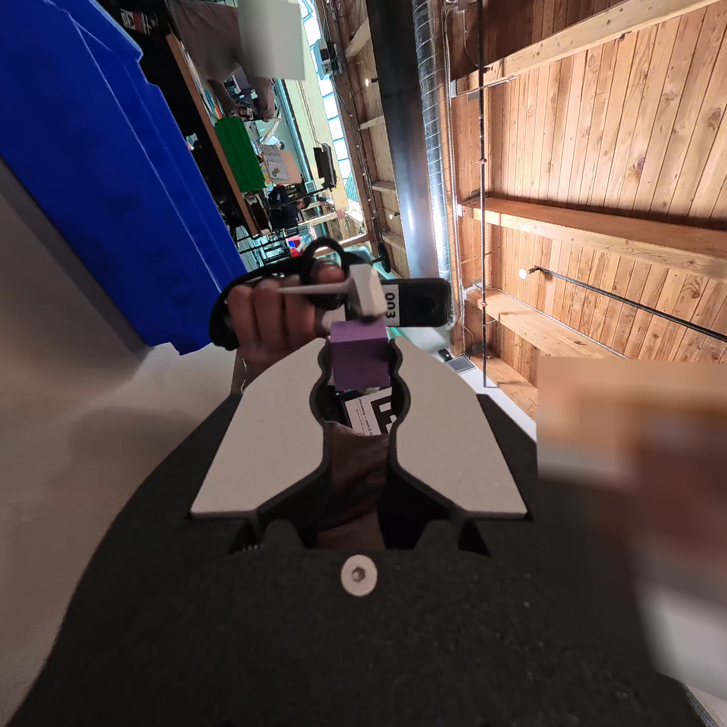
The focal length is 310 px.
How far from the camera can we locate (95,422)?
0.237 meters

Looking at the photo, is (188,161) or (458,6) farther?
(458,6)

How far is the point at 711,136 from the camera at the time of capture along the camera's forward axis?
1.858m

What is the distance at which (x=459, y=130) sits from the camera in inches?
146.64

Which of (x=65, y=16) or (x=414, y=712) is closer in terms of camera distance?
(x=414, y=712)

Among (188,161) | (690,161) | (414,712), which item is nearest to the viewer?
(414,712)

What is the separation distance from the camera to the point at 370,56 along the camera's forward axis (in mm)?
4700

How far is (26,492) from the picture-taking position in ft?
0.574

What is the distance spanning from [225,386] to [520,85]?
406.4 centimetres

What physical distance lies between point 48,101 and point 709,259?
2.738 m

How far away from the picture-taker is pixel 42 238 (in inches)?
9.92

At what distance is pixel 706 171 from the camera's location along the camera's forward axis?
76.26 inches

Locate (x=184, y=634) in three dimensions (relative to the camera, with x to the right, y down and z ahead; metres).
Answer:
(-0.025, 0.038, 0.043)

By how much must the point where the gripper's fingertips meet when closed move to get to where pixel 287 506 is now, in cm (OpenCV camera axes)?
(-1.5, 4.0, -7.8)

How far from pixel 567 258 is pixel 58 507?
3955 millimetres

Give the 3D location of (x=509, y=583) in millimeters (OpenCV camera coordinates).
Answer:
(23, 35, 48)

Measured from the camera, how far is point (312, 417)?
0.279ft

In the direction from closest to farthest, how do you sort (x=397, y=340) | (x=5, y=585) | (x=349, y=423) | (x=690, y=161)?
(x=397, y=340) → (x=5, y=585) → (x=349, y=423) → (x=690, y=161)

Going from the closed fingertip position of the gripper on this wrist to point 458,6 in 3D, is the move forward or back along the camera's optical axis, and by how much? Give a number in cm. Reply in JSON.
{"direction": "forward", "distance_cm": 281.3}

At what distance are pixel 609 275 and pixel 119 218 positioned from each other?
3.594 meters

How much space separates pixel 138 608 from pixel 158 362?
0.365 metres

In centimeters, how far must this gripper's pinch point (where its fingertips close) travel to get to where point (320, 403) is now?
5.4

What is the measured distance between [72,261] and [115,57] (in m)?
0.267

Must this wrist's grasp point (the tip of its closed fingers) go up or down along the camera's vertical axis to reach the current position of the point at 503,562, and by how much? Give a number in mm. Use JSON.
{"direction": "down", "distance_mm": 45}

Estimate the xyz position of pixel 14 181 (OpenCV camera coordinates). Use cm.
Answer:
(-28.1, -14.6, 24.6)

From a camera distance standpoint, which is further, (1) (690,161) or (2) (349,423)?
(1) (690,161)

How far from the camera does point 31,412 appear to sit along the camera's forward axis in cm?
19.4
